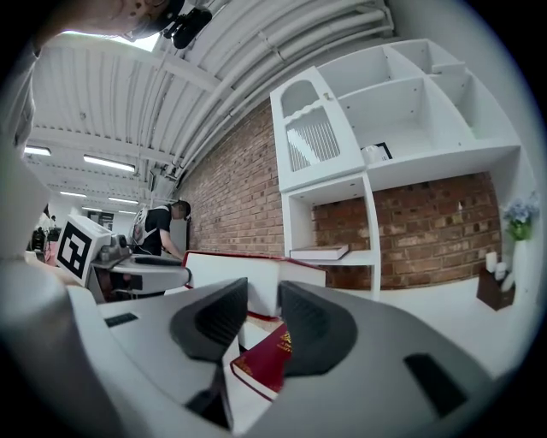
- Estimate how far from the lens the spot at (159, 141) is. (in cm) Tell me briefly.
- That's 175.5 centimeters.
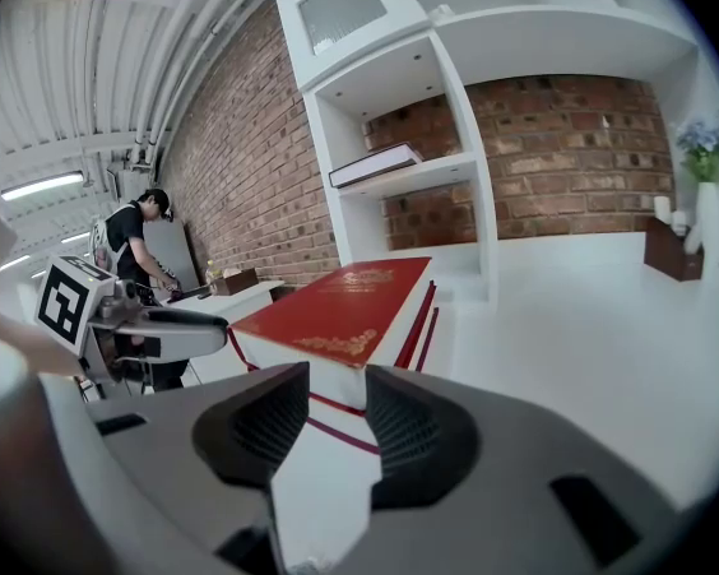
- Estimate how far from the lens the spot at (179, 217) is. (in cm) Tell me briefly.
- That's 162.6 centimeters.
